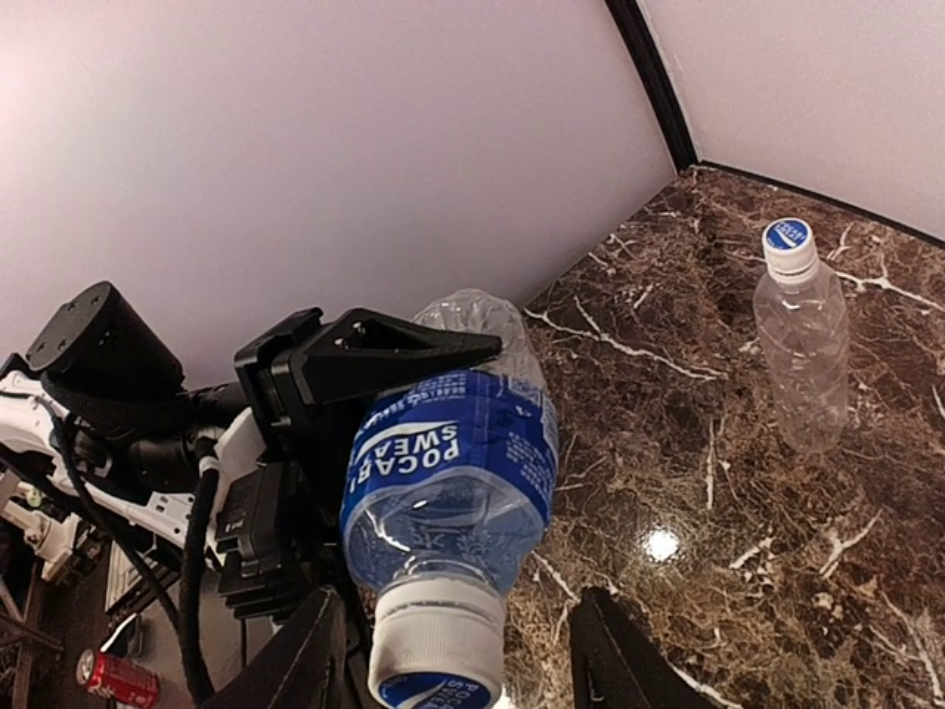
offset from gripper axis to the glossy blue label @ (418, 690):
0.9 cm left and 1.9 cm down
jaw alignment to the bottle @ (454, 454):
0.2 cm left and 0.5 cm up
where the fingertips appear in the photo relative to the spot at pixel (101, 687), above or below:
above
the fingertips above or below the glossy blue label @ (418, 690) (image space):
above
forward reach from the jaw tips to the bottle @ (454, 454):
4.9 cm
